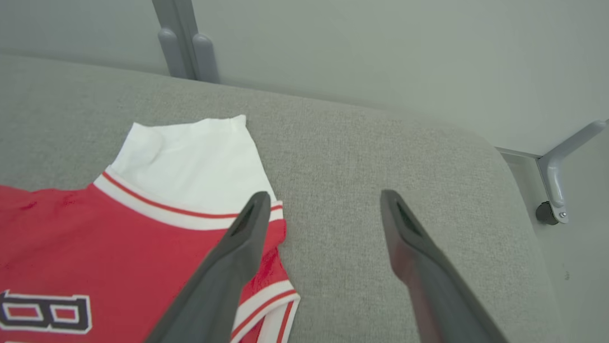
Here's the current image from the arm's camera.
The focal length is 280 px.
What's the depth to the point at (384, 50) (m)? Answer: 0.54
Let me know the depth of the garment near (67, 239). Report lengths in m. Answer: 0.21
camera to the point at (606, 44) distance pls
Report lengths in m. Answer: 0.47
